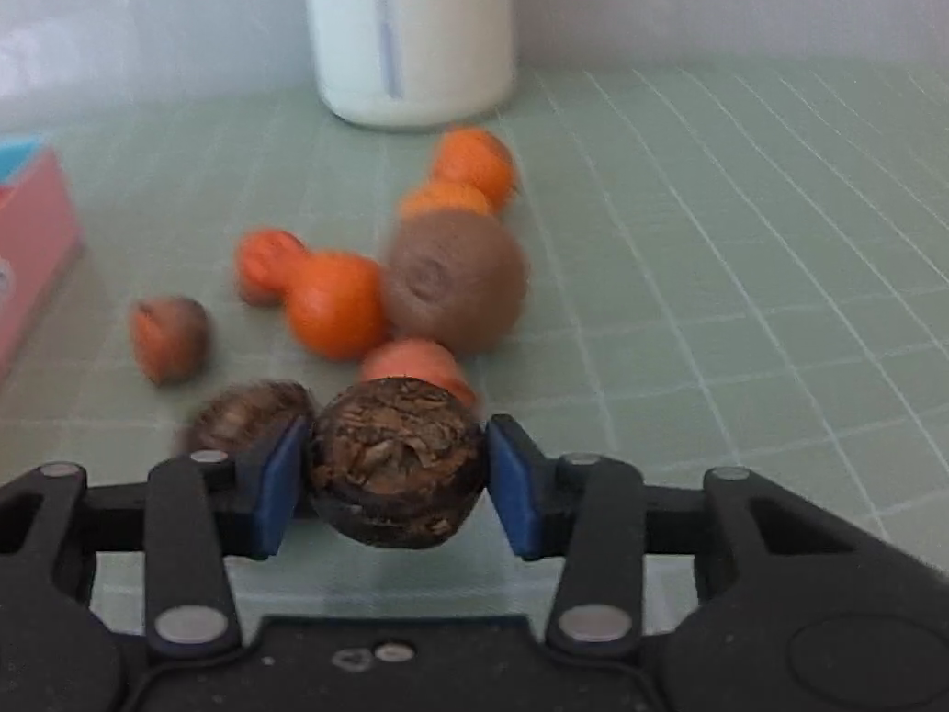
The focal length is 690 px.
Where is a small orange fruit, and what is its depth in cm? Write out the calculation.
Location: (267, 264)
Edge pixels: (245, 299), (283, 230)
Apparent size = sqrt((283 - 245)^2 + (299 - 230)^2) = 79 px
Physical size: about 3.2 cm
Depth = focal length * physical size / apparent size = 690 * 3.2 / 79 = 27.9 cm
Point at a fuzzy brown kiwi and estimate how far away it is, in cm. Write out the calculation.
Location: (458, 282)
Edge pixels: (381, 284), (527, 284)
Apparent size = 527 - 381 = 146 px
Physical size: about 4.6 cm
Depth = focal length * physical size / apparent size = 690 * 4.6 / 146 = 21.7 cm
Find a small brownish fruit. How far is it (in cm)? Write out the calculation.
Location: (171, 337)
Edge pixels: (166, 296), (177, 385)
Apparent size = sqrt((177 - 166)^2 + (385 - 296)^2) = 90 px
Physical size: about 3.2 cm
Depth = focal length * physical size / apparent size = 690 * 3.2 / 90 = 24.5 cm
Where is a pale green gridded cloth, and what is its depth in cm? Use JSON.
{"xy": [780, 287], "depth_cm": 25.0}
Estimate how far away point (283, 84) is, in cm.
52.4
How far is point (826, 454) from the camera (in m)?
0.18
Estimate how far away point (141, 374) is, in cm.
24.5
